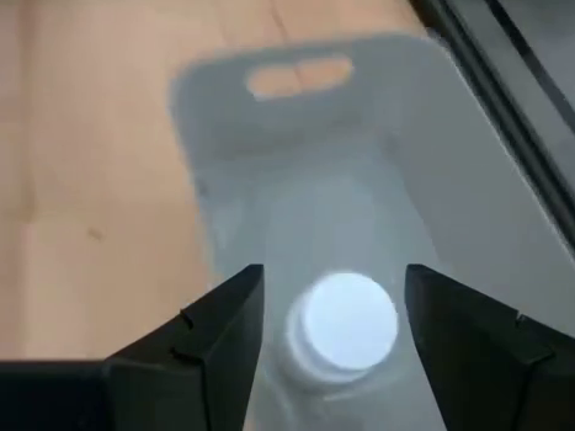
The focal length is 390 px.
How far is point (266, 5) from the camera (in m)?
0.33
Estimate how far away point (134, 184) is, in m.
0.24
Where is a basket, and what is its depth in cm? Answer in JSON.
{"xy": [490, 235], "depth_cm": 20.0}
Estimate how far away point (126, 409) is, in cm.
3.7
